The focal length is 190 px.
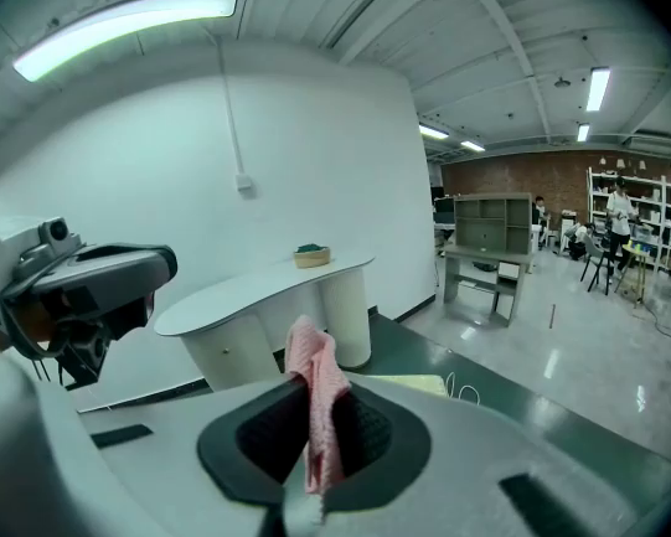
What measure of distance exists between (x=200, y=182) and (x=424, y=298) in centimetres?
261.8

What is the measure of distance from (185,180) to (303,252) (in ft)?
2.892

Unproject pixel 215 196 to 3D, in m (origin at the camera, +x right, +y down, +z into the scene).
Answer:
(-0.748, -0.466, 0.998)

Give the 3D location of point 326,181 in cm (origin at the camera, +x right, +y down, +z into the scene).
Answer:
(-5.9, -67.5, 137.9)

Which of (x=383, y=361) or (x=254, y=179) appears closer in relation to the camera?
(x=254, y=179)

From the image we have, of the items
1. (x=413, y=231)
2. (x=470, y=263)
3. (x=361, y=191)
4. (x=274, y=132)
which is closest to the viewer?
(x=274, y=132)

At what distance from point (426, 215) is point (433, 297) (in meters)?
1.121

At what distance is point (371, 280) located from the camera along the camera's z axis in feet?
5.806

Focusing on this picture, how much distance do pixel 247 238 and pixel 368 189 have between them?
1110mm

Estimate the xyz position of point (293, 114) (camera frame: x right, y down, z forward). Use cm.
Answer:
(-28.8, -115.7, 115.4)

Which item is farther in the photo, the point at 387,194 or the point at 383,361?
the point at 387,194

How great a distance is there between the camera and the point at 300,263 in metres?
1.044

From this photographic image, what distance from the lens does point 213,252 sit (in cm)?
104.5

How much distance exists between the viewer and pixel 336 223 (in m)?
1.479

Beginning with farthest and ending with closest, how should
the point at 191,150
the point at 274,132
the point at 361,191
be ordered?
the point at 361,191
the point at 274,132
the point at 191,150

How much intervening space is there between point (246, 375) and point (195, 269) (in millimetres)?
740

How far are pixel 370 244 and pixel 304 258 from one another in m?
0.844

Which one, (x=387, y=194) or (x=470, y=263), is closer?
(x=387, y=194)

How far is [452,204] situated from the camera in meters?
3.630

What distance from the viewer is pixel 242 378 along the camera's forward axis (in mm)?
719

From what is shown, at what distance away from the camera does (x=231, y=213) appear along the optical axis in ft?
3.507

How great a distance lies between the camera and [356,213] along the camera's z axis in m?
1.566

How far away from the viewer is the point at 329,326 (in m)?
1.177
